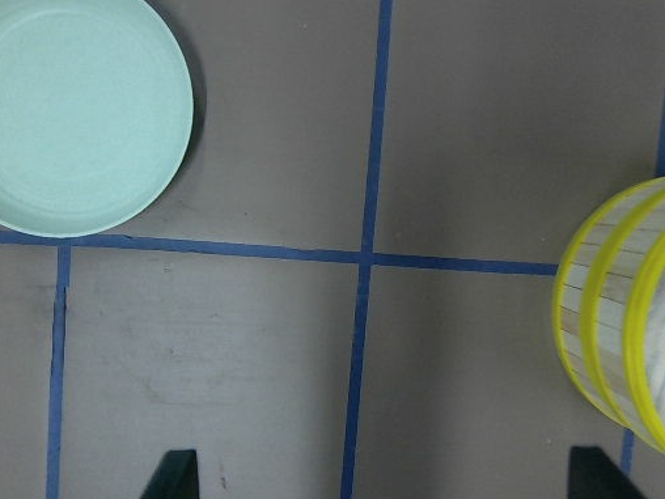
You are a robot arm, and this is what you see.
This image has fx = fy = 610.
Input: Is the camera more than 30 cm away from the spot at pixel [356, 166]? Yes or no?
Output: Yes
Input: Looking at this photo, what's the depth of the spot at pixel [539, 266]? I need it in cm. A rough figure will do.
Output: ~51 cm
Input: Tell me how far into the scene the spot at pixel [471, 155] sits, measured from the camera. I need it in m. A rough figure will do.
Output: ~0.50 m
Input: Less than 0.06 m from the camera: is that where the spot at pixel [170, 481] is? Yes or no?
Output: No
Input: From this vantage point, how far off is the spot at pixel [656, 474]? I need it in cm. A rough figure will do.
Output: ~53 cm
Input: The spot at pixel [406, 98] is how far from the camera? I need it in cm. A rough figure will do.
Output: ~49 cm
